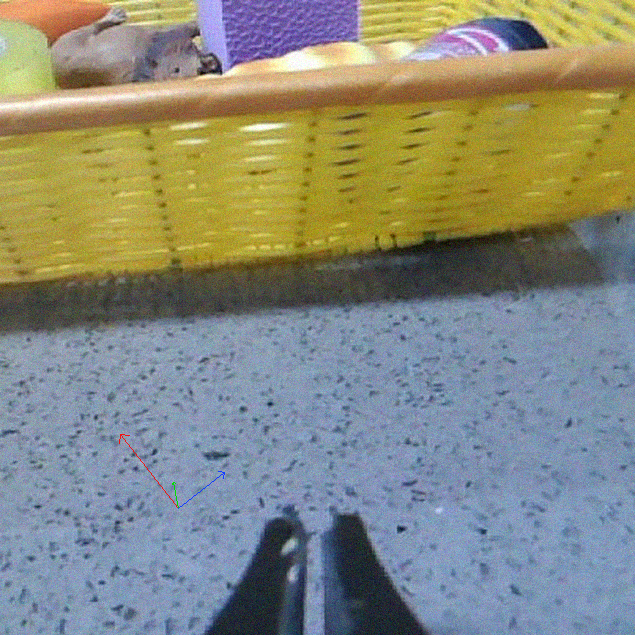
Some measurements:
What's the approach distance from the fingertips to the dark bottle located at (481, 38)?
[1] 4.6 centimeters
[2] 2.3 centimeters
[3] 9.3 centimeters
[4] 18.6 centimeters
[4] 18.6 centimeters

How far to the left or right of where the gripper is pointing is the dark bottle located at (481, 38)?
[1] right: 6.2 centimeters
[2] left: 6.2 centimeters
[1] right: 6.2 centimeters

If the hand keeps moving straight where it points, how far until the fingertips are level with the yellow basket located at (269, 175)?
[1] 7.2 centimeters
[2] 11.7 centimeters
[2] 11.7 centimeters

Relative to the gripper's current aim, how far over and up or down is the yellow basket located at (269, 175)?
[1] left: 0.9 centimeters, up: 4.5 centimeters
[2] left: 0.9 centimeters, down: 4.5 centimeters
[1] left: 0.9 centimeters, up: 4.5 centimeters

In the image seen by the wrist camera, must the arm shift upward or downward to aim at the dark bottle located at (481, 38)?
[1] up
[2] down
[1] up

